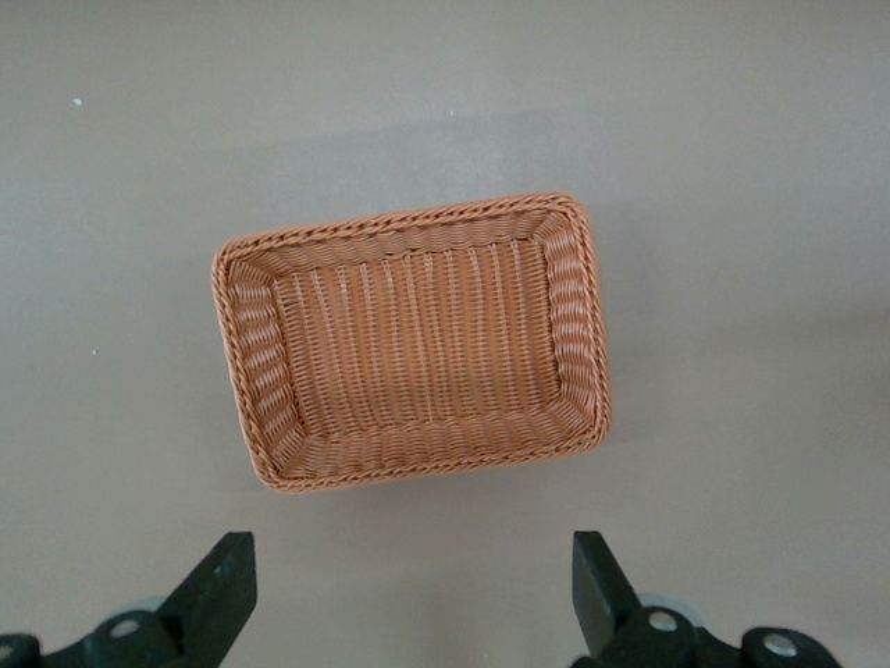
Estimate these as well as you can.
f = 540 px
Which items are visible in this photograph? A brown woven basket and two black gripper fingers are visible against a plain grey surface.
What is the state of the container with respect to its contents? It is empty.
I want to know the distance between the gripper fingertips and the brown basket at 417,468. 34.9 cm.
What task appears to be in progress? Possibly approaching a basket; the task is unclear.
